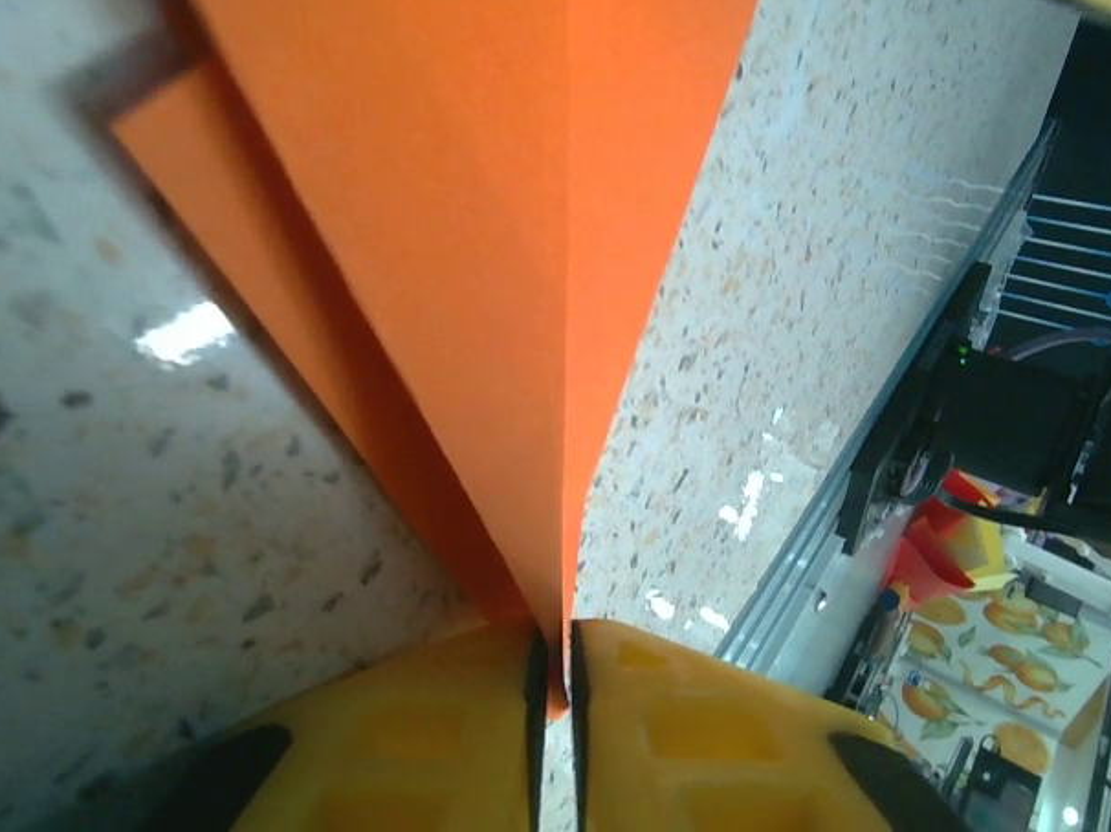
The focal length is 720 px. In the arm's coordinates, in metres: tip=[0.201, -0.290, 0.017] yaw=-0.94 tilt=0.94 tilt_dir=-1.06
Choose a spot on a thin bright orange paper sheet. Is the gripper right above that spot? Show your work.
Thin bright orange paper sheet: at (488, 121)
Going straight down, the gripper lands at: (557, 653)
Error right in the image ~ -0.002 m
Error up in the image ~ 0.066 m
Image right, in the arm's axes = (cos(yaw), sin(yaw)) = (cos(-0.94), sin(-0.94)) = (0.590, -0.808)
Image up, in the arm's axes = (-sin(yaw), cos(yaw)) = (0.808, 0.590)
Move = error right * image right + error up * image up = -0.002 * (0.590, -0.808) + 0.066 * (0.808, 0.590) = (0.052, 0.041) m
Target = tip + move = (0.201, -0.290) + (0.052, 0.041) = (0.253, -0.249) m
Distance to move = sqrt(0.052**2 + 0.041**2) = 0.066 m
Lined up (within 0.02 m)? 0.066 >= 0.02, so no
